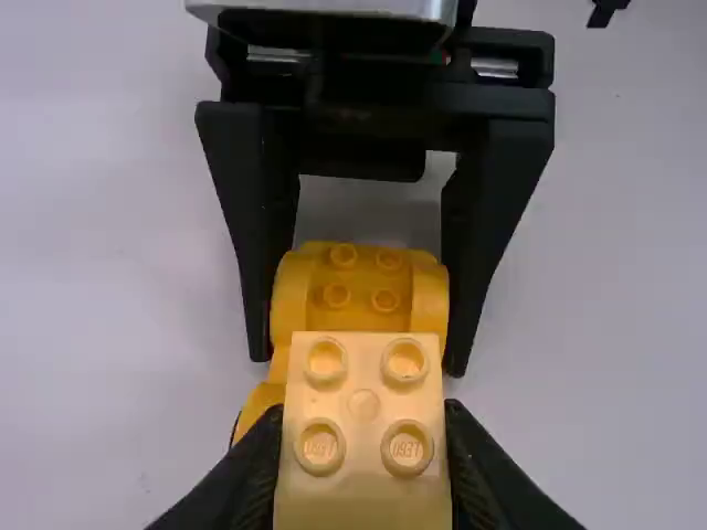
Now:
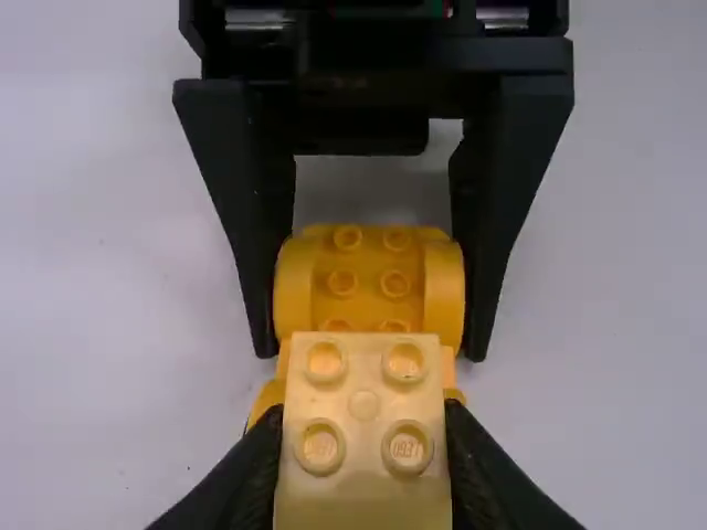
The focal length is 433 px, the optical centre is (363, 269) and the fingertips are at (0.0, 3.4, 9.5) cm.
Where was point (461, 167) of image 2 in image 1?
[452, 197]
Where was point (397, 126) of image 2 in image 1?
[396, 156]
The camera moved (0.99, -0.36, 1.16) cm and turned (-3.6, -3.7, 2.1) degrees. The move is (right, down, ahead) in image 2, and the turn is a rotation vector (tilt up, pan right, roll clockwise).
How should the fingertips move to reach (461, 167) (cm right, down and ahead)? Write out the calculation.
Same point in image 1: (452, 197)
Lens distortion: small
With the camera's turn undone = (452, 197) rotated by (3.6, 3.7, -2.1) degrees = (480, 164)
Shift in x = 480 - 461 = 19 px
Pixels from centre = 480 - 363 = 117 px
Depth = (focal length · move right - pixels from centre · move ahead) / shift = (433 · 0.99 - 117 · 1.16) / 19 = (428.67 - 135.72) / 19 = 292.95 / 19 = 15.4 cm
Right of the camera = (x - centre x) · depth / focal length = (461 - 363) · 15.4 / 433 = 3.5 cm
Down from the camera = (y - centre y) · depth / focal length = (167 - 269) · 15.4 / 433 = -3.6 cm
Offset = (right, down, depth) - fingertips = (3.5, -3.6, 15.4) - (0.0, 3.4, 9.5) = (3.5, -7.0, 5.9) cm
Would closing now pinch that exact spot? no
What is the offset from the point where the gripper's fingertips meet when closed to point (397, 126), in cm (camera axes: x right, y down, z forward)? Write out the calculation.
Same point in image 1: (396, 156)
Lens distortion: small
With the camera's turn undone = (396, 156) rotated by (3.6, 3.7, -2.1) degrees = (420, 124)
Shift in x = 420 - 397 = 23 px
Pixels from centre = 420 - 363 = 57 px
Depth = (focal length · move right - pixels from centre · move ahead) / shift = (433 · 0.99 - 57 · 1.16) / 23 = (428.67 - 66.12) / 23 = 362.55 / 23 = 15.8 cm
Right of the camera = (x - centre x) · depth / focal length = (397 - 363) · 15.8 / 433 = 1.2 cm
Down from the camera = (y - centre y) · depth / focal length = (126 - 269) · 15.8 / 433 = -5.2 cm
Offset = (right, down, depth) - fingertips = (1.2, -5.2, 15.8) - (0.0, 3.4, 9.5) = (1.2, -8.6, 6.3) cm
Would closing now pinch that exact spot? no
